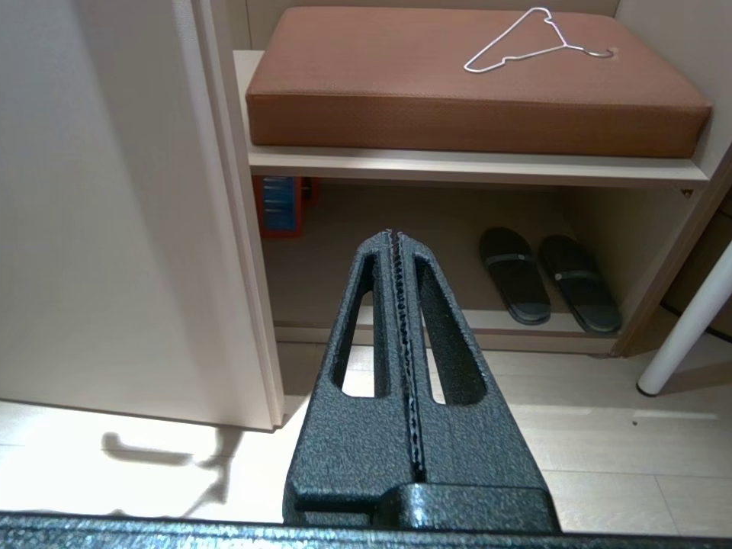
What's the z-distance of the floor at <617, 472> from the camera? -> about 86.9 centimeters
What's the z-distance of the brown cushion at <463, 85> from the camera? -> about 75.3 centimeters
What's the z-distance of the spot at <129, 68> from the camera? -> about 45.6 centimeters
